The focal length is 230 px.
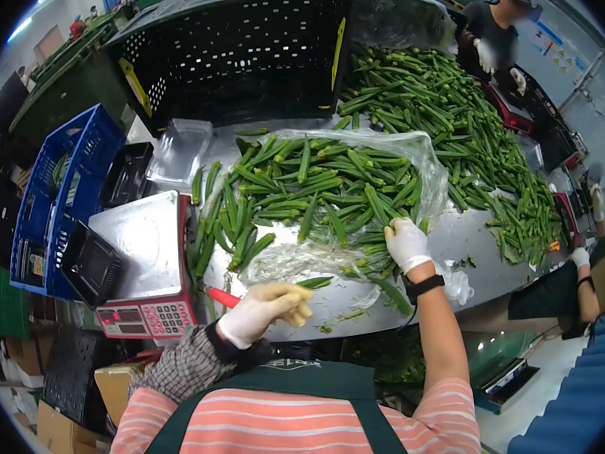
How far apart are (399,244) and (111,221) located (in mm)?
628

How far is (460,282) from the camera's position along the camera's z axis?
46.1cm

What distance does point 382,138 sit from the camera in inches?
20.69

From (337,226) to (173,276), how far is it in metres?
0.350

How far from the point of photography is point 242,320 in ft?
0.878

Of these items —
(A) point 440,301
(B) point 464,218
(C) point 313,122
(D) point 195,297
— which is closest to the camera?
(A) point 440,301

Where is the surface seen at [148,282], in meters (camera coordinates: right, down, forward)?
(-0.303, 0.108, 0.372)

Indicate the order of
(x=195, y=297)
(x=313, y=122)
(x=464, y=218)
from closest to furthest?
(x=195, y=297), (x=464, y=218), (x=313, y=122)

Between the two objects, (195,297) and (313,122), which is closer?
(195,297)

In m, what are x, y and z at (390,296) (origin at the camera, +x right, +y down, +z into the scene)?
(0.196, 0.155, 0.476)

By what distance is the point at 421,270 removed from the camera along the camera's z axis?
0.353 meters

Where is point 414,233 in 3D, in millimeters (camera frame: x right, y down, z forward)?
(202, 11, 385)

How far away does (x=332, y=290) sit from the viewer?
1.594 ft

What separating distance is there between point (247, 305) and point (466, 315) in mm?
1657

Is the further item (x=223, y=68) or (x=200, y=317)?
(x=223, y=68)

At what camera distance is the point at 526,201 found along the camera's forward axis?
562 millimetres

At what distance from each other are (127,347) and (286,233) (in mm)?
1438

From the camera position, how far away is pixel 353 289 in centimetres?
49.0

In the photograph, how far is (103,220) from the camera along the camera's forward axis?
40.7 centimetres

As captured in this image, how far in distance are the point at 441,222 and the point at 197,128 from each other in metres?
0.736

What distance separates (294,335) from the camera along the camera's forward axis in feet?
1.481

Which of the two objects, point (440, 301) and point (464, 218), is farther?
point (464, 218)

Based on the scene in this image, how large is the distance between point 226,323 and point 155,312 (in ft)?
0.810
